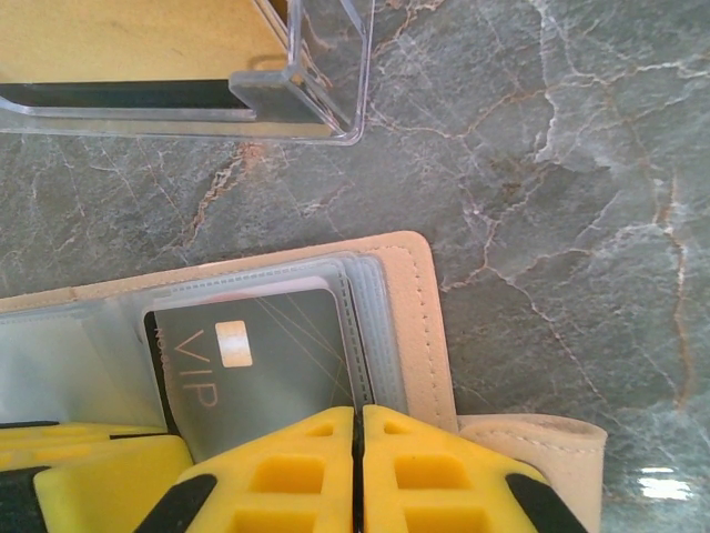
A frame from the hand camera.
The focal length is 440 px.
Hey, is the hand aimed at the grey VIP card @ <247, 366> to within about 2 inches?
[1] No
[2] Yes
2
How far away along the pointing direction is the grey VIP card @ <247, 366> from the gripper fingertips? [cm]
1.4 centimeters
